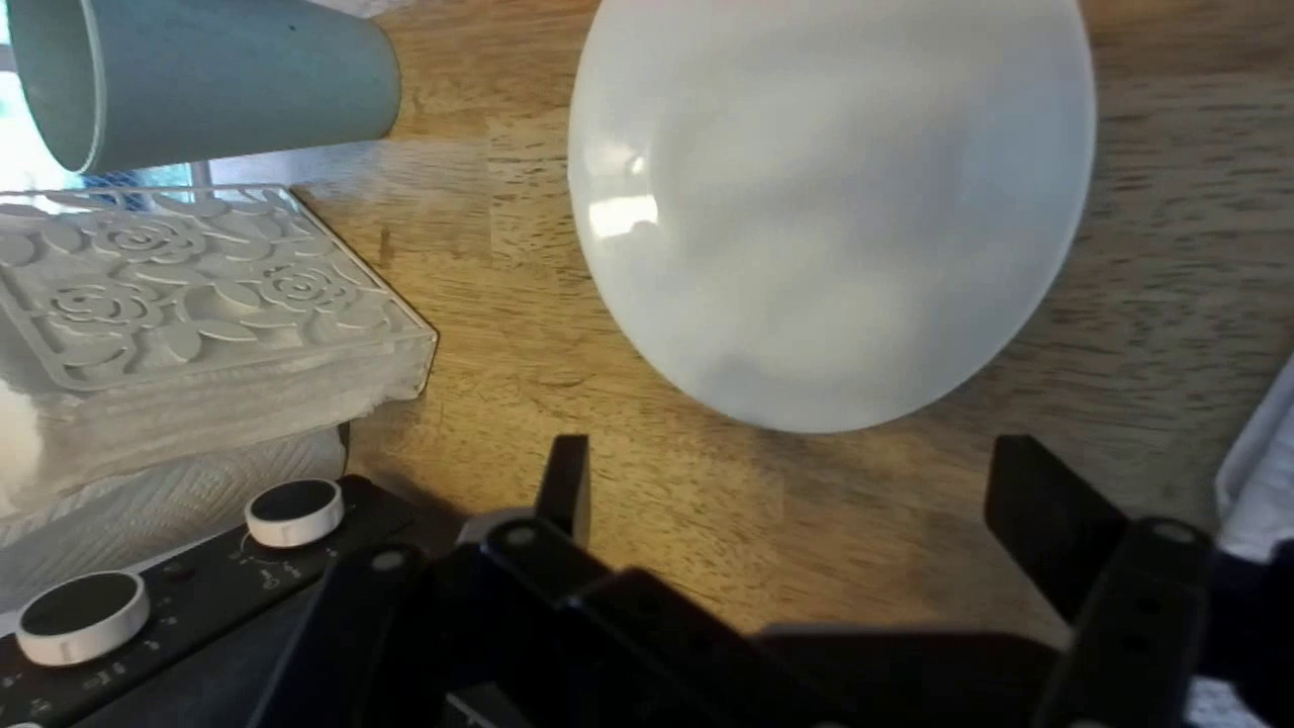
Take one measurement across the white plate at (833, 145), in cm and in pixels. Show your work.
Actual size ≈ 16.8 cm
Edges: (575, 215), (1079, 215)
Apparent size = 1079 - 575 = 504 px
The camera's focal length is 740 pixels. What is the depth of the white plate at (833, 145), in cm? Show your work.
Depth = focal length * actual size / apparent size = 740 * 16.8 / 504 = 24.7 cm
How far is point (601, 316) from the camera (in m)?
0.312
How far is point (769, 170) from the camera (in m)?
0.246
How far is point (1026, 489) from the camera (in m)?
0.144
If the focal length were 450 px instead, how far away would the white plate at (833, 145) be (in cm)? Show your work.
Depth = focal length * actual size / apparent size = 450 * 16.8 / 504 = 15.0 cm
